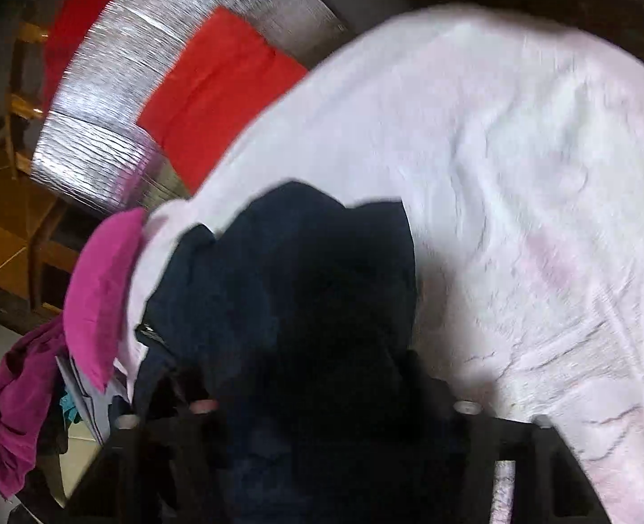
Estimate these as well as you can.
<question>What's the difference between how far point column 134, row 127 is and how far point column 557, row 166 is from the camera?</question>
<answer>approx. 51.4 cm</answer>
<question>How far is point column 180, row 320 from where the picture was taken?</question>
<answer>approx. 25.1 cm</answer>
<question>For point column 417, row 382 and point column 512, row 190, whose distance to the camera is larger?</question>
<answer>point column 512, row 190</answer>
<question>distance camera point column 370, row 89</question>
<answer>approx. 24.6 cm</answer>
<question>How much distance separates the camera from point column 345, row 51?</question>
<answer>approx. 35.5 cm</answer>
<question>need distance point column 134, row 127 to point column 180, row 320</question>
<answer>approx. 72.8 cm</answer>
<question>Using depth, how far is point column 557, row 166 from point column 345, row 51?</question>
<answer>approx. 39.6 cm</answer>
